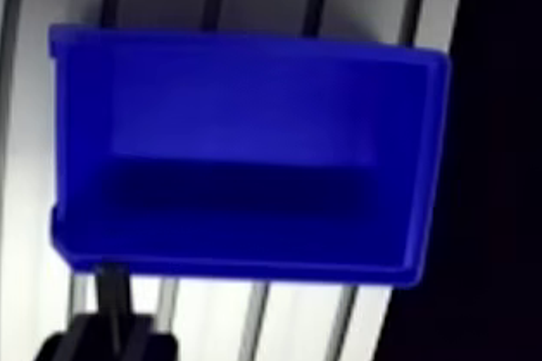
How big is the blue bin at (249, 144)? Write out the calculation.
Physical size ~ 17.0 cm
Opposite edges: (57, 147), (438, 166)
Size in the image = sqrt((438 - 57)**2 + (166 - 147)**2) = 381 px
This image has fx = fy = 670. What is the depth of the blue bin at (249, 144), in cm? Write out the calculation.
Depth = focal length * physical size / size in the image = 670 * 17.0 / 381 = 29.9 cm
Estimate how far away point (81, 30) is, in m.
0.24
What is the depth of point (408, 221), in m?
0.28
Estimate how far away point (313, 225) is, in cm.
32.3
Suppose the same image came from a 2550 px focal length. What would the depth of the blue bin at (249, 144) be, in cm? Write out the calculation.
Depth = focal length * physical size / size in the image = 2550 * 17.0 / 381 = 113.8 cm
